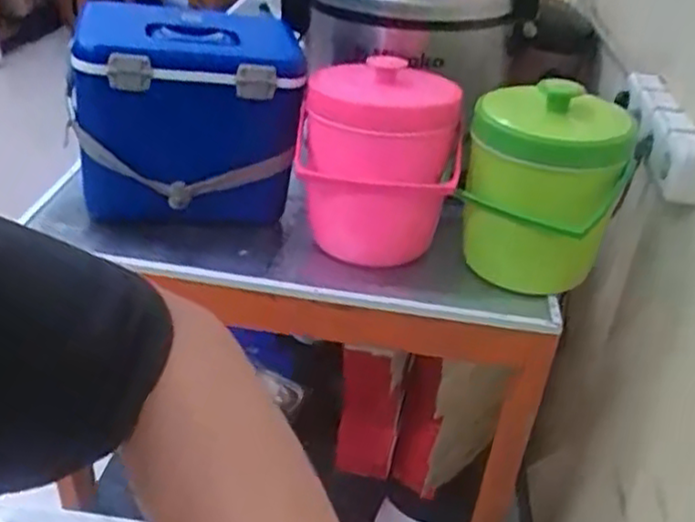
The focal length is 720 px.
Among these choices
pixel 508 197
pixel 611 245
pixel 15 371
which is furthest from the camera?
pixel 611 245

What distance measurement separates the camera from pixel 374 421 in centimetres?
151.5

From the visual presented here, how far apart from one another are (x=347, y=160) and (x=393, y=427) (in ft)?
2.335

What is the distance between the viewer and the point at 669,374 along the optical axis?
1452mm

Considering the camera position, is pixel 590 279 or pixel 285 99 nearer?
pixel 285 99

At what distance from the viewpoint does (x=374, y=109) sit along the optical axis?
0.936m

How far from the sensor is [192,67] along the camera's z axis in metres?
1.044

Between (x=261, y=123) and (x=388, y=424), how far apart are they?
73.4 cm

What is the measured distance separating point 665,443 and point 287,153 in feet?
3.416

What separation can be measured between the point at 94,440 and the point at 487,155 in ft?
2.488

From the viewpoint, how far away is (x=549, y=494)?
1647 millimetres

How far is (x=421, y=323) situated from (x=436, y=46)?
427 mm

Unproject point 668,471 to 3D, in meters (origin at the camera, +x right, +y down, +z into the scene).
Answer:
(0.687, 0.451, 1.554)

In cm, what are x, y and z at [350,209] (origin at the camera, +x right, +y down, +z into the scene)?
(0.4, -7.2, 101.3)

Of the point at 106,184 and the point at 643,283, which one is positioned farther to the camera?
the point at 643,283

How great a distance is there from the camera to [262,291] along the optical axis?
100.9cm

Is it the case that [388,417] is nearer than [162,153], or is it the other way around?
[162,153]

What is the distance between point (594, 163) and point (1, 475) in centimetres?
81.1

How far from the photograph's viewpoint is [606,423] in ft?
5.211

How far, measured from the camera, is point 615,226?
49.81 inches

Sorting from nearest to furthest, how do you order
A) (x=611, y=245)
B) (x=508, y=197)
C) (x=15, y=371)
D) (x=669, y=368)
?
(x=15, y=371)
(x=508, y=197)
(x=611, y=245)
(x=669, y=368)

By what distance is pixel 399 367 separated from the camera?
4.682ft

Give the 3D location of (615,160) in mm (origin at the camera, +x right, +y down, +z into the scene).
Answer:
(345, -130, 934)
